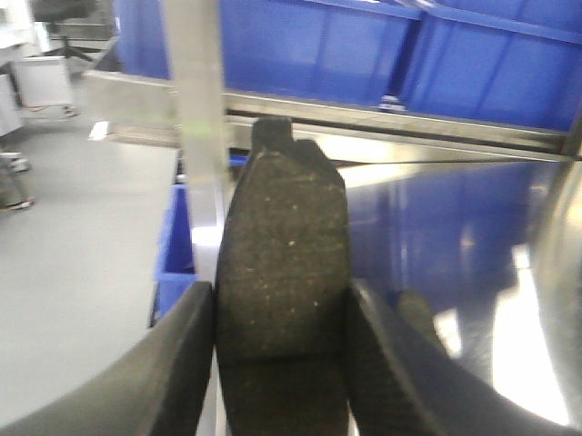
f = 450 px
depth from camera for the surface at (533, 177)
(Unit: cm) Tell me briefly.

The z-distance from the camera to the surface at (533, 177) is 67.7 centimeters.

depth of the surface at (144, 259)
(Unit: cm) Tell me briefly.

The surface at (144, 259) has a depth from the camera of 166.5 centimeters.

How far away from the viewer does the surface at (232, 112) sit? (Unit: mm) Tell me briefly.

The surface at (232, 112) has a depth from the camera of 688 millimeters.

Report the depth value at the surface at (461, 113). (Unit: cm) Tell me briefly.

Seen from the camera, the surface at (461, 113) lies at a depth of 78.0 centimeters.

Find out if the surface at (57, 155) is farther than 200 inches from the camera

No

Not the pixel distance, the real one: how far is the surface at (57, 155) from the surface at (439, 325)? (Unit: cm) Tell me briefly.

The distance separating the surface at (57, 155) and the surface at (439, 325) is roughly 230.0 centimeters.

